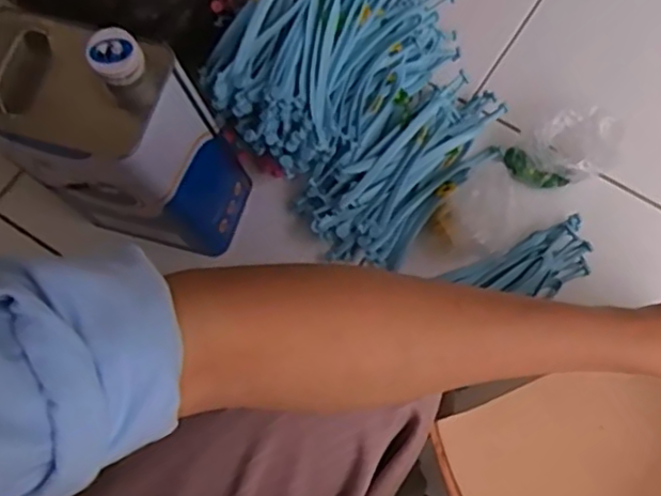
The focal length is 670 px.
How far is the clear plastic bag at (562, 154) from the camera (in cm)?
73.4
